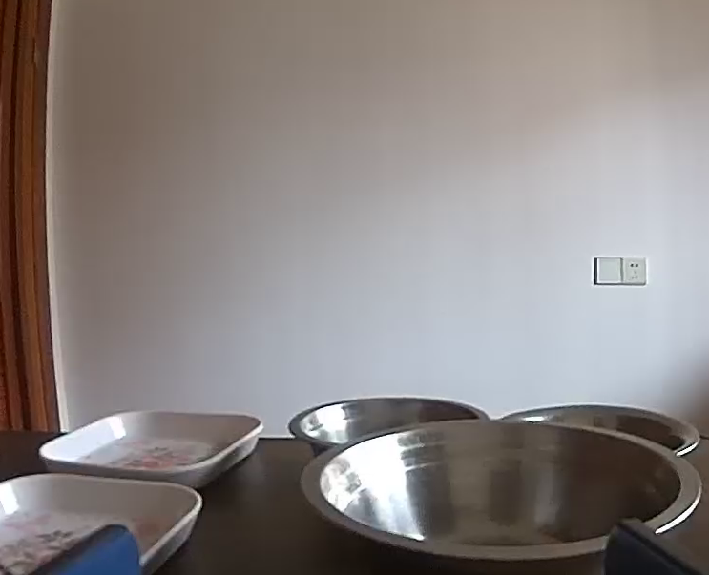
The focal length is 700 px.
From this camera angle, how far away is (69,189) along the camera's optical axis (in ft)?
7.484

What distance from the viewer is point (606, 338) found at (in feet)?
6.627

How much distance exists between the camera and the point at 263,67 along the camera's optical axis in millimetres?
2156

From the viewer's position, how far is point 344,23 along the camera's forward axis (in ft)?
6.921

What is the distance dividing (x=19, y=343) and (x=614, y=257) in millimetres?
1613

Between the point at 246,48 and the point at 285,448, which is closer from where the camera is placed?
the point at 285,448

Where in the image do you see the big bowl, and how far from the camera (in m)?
(500, 502), 0.339 m

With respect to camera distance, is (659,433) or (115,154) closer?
(659,433)

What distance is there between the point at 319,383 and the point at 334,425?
5.610ft

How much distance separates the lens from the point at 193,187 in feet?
7.246

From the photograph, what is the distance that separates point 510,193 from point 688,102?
64.0cm

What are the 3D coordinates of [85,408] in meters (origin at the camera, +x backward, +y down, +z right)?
(-2.309, 0.403, -0.937)

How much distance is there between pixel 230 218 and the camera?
2193mm

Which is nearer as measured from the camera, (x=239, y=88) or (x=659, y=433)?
(x=659, y=433)

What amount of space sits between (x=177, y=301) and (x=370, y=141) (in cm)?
79.3

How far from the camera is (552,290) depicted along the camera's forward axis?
2043 millimetres

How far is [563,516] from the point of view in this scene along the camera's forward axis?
1.077 ft

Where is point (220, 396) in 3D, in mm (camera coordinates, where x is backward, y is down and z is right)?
(-2224, 343, -429)
